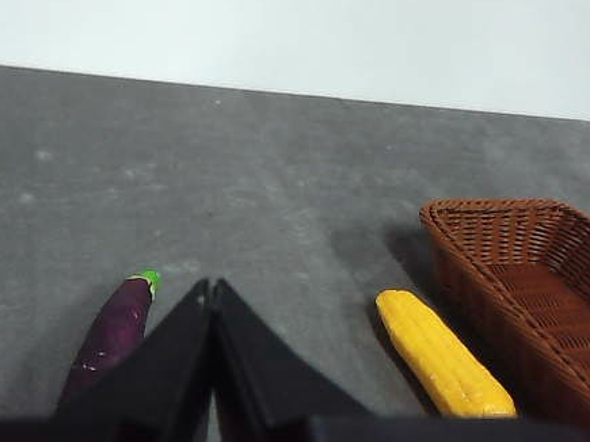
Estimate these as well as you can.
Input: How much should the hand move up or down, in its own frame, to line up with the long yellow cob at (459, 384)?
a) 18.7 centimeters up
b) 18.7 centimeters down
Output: b) 18.7 centimeters down
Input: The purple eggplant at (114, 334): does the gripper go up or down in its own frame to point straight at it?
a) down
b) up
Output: a) down
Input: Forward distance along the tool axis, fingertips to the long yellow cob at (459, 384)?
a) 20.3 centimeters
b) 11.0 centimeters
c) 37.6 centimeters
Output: a) 20.3 centimeters
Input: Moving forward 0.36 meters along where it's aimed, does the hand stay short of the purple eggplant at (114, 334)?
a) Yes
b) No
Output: b) No
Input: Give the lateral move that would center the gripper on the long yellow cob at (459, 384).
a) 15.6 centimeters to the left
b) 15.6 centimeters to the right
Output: b) 15.6 centimeters to the right
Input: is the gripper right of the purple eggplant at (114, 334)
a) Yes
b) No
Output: a) Yes
